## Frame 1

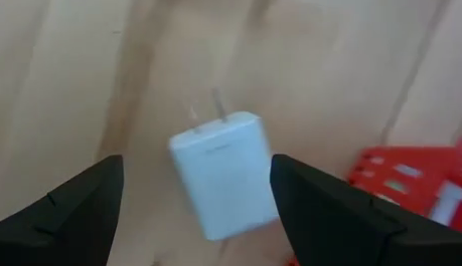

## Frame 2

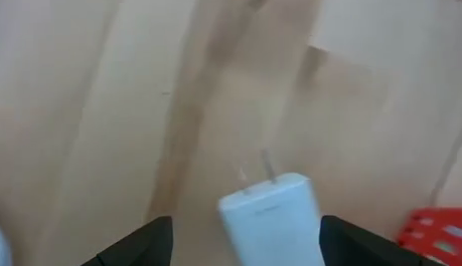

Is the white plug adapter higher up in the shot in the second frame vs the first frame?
no

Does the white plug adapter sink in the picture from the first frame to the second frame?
yes

